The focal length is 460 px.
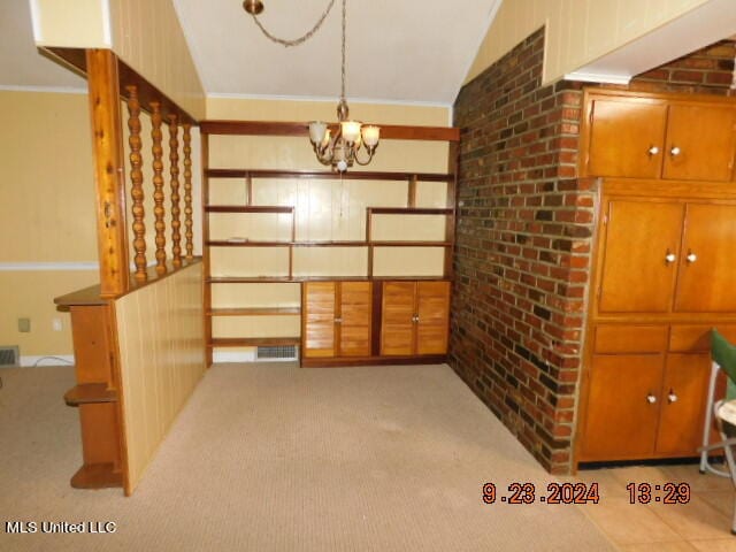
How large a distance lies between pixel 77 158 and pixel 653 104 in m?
4.50

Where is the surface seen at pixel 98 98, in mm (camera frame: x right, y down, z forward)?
(-1281, -844, 2178)

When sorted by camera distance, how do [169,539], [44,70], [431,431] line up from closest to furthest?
[169,539] < [431,431] < [44,70]

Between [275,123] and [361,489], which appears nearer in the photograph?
[361,489]

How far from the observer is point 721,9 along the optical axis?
1.68 meters

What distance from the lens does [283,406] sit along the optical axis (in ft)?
11.4

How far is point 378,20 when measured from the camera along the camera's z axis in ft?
11.4

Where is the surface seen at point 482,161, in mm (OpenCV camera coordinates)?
(934, -934, 3742)

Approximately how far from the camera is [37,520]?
2178 mm

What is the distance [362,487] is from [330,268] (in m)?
2.49

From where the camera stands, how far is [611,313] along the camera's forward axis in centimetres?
253

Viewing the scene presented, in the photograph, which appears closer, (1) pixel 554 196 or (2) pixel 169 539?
(2) pixel 169 539

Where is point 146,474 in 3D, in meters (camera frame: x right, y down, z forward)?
(-1.24, 1.11, 2.56)

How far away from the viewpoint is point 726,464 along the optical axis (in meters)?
2.79

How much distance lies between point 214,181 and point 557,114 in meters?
3.14

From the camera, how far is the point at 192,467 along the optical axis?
263 cm

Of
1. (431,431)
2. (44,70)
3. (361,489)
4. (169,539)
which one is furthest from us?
(44,70)

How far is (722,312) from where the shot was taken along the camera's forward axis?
2627 mm

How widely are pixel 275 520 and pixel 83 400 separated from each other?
1.16 m

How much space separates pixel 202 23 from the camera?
3.46m

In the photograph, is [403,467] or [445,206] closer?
[403,467]

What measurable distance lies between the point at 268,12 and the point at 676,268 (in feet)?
10.5

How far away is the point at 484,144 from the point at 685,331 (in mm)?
1963
